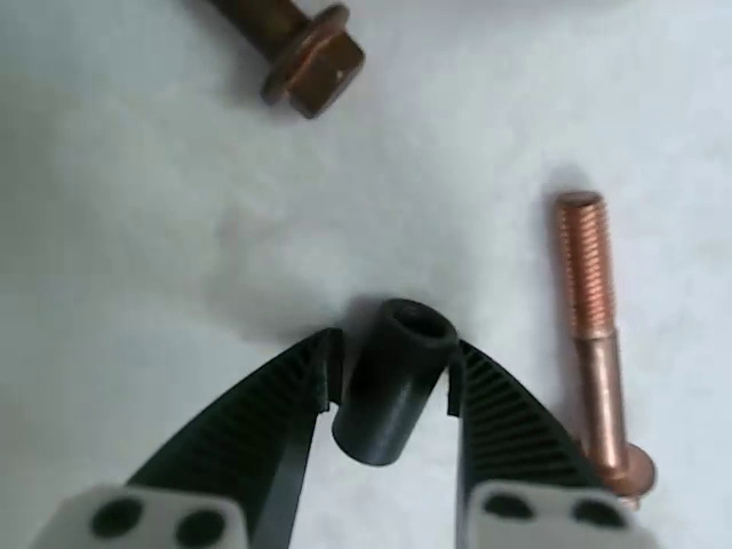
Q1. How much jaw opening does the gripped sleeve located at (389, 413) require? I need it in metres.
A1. Just about 0.019 metres.

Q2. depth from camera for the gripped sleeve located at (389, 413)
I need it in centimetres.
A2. It's roughly 12.3 centimetres from the lens.

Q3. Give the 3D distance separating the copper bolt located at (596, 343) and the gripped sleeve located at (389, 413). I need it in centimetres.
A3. Looks like 4.9 centimetres.

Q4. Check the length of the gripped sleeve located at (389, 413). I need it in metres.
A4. Roughly 0.042 metres at its longest.

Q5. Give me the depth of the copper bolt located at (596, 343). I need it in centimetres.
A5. About 11.2 centimetres from the camera.

